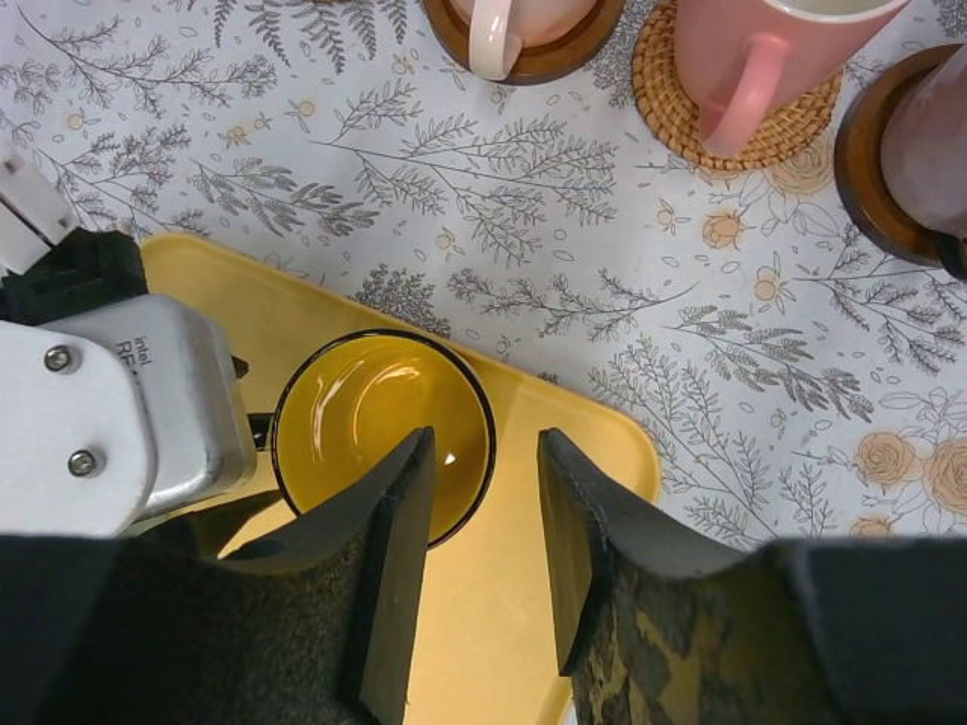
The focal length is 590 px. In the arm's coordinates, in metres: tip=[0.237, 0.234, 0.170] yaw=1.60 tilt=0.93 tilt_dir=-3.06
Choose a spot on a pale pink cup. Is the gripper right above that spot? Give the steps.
Pale pink cup: at (750, 56)
Spot straight below the gripper: (515, 420)
Gap right in the picture ≈ 0.092 m
Gap up in the picture ≈ 0.135 m
Picture right, in the arm's axes = (cos(yaw), sin(yaw)) = (cos(1.60), sin(1.60)) = (-0.029, 1.000)
Picture up, in the arm's axes = (-sin(yaw), cos(yaw)) = (-1.000, -0.029)
Move = gap right × picture right + gap up × picture up = 0.092 × (-0.029, 1.000) + 0.135 × (-1.000, -0.029) = (-0.138, 0.088) m
Target = tip + move = (0.237, 0.234) + (-0.138, 0.088) = (0.099, 0.322) m
Distance to move = √((-0.138)² + 0.088²) = 0.164 m
Lined up (within 0.02 m)? 0.164 ≥ 0.02, so no
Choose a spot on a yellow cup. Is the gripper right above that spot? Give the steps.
Yellow cup: at (373, 385)
Spot straight below the gripper: (515, 420)
Gap right in the picture ≈ -0.070 m
Gap up in the picture ≈ 0.018 m
Picture right, in the arm's axes = (cos(yaw), sin(yaw)) = (cos(1.60), sin(1.60)) = (-0.029, 1.000)
Picture up, in the arm's axes = (-sin(yaw), cos(yaw)) = (-1.000, -0.029)
Move = gap right × picture right + gap up × picture up = -0.070 × (-0.029, 1.000) + 0.018 × (-1.000, -0.029) = (-0.016, -0.071) m
Target = tip + move = (0.237, 0.234) + (-0.016, -0.071) = (0.221, 0.163) m
Distance to move = √((-0.016)² + (-0.071)²) = 0.073 m
Lined up (within 0.02 m)? 0.073 ≥ 0.02, so no
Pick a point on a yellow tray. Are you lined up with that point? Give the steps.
Yellow tray: at (485, 668)
Spot straight below the gripper: (515, 420)
Gap right in the picture ≈ -0.016 m
Gap up in the picture ≈ -0.129 m
Picture right, in the arm's axes = (cos(yaw), sin(yaw)) = (cos(1.60), sin(1.60)) = (-0.029, 1.000)
Picture up, in the arm's axes = (-sin(yaw), cos(yaw)) = (-1.000, -0.029)
Move = gap right × picture right + gap up × picture up = -0.016 × (-0.029, 1.000) + (-0.129) × (-1.000, -0.029) = (0.129, -0.012) m
Target = tip + move = (0.237, 0.234) + (0.129, -0.012) = (0.366, 0.222) m
Distance to move = √(0.129² + (-0.012)²) = 0.130 m
Lined up (within 0.02 m)? 0.130 ≥ 0.02, so no
